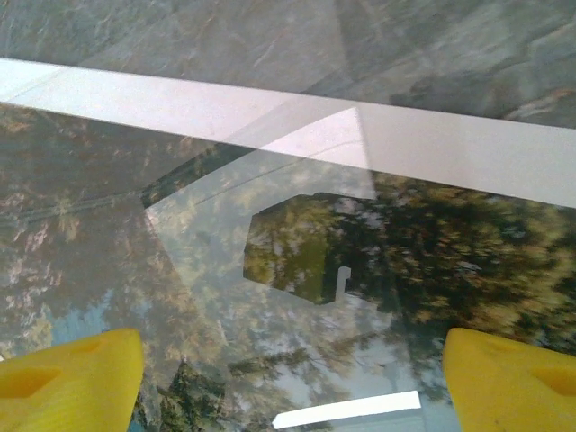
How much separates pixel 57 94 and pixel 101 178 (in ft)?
0.114

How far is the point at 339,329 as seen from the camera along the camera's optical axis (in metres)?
0.105

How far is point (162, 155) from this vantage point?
0.116m

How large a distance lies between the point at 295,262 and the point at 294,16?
0.067m

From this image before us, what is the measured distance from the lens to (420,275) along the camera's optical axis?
0.092 meters

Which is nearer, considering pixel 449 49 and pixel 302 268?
pixel 449 49

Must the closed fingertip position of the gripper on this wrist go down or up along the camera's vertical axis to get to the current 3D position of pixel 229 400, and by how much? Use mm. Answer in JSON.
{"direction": "down", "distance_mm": 34}

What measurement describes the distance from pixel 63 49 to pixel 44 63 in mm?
11

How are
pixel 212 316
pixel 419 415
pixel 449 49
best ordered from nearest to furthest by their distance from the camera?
pixel 449 49
pixel 419 415
pixel 212 316

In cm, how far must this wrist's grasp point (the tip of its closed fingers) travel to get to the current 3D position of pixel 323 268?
2.3

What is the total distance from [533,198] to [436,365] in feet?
0.167

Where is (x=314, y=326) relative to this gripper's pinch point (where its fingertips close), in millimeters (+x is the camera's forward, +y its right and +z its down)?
(15, 7, 0)

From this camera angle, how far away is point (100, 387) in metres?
0.074

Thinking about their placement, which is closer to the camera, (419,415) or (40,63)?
(419,415)

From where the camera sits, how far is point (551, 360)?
0.072m

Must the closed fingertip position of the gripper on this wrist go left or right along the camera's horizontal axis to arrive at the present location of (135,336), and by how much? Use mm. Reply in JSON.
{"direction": "left", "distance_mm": 41}

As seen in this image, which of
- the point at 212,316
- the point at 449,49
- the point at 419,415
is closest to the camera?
the point at 449,49

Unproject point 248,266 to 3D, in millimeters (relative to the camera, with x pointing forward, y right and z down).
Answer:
(112, -14, 17)

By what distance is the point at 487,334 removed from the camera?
8.5 cm

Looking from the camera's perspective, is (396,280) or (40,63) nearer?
(396,280)

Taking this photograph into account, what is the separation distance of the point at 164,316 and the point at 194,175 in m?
0.057

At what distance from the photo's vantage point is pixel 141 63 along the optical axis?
11.1 centimetres

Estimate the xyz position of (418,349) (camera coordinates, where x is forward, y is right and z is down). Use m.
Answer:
(0.097, 0.035, 0.038)

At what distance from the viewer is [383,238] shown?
0.094m

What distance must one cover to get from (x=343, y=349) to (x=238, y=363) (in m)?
0.040

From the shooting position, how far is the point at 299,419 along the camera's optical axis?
0.389 ft

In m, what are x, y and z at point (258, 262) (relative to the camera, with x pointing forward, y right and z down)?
(0.111, -0.010, 0.015)
